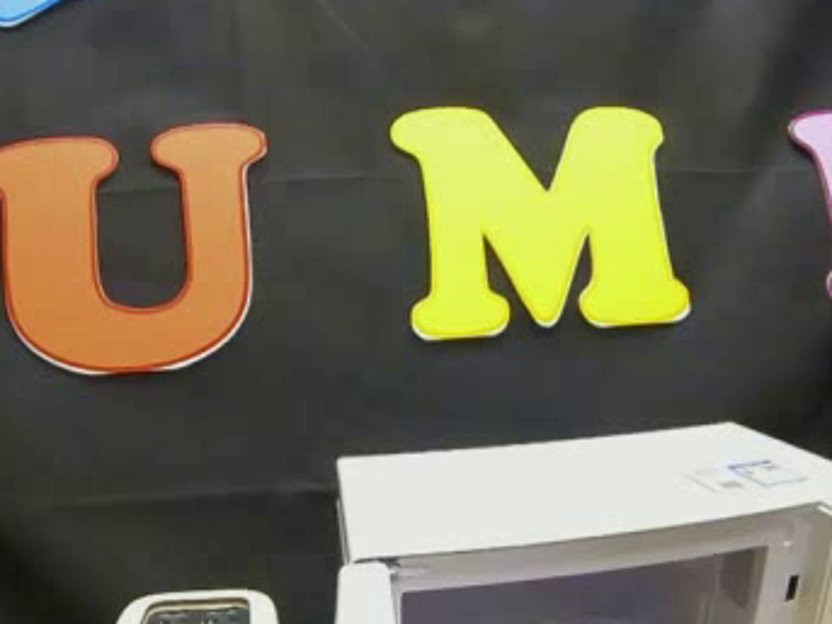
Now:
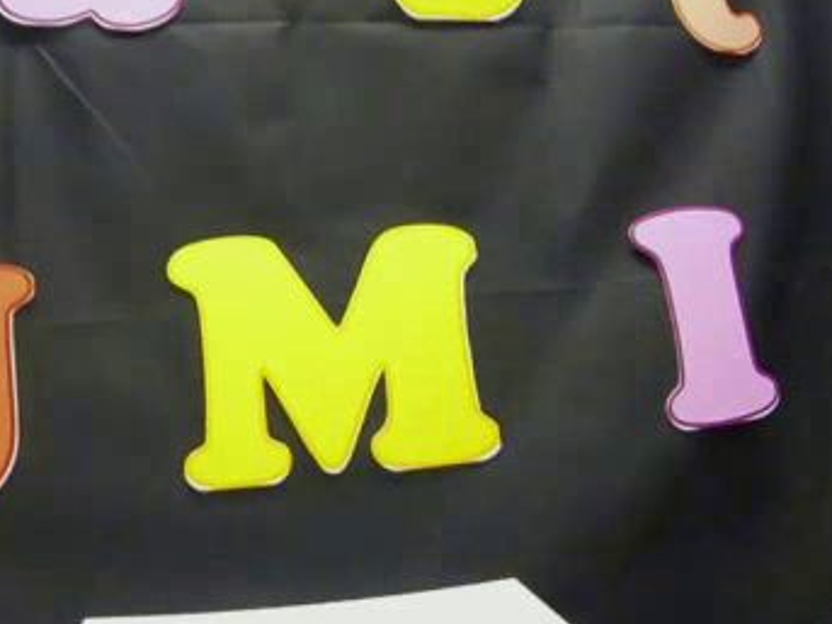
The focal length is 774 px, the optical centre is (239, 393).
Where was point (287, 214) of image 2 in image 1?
[496, 91]
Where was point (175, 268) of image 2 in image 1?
[399, 132]
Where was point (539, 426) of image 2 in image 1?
[722, 294]
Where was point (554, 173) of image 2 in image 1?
[723, 73]
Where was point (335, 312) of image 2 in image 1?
[544, 179]
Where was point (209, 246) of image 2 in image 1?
[429, 114]
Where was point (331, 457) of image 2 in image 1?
[544, 312]
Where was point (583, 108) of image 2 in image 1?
[744, 19]
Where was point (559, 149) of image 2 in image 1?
[726, 53]
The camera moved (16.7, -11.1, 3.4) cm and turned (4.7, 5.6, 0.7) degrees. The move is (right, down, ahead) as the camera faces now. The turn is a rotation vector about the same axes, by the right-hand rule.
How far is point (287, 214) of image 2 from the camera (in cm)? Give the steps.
Match in image 1: (496, 91)
Lens distortion: too large to triangulate
Estimated depth ≈ 84.5 cm
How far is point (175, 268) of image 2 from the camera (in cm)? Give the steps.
Match in image 1: (399, 132)
Lens distortion: too large to triangulate
Estimated depth ≈ 83.5 cm
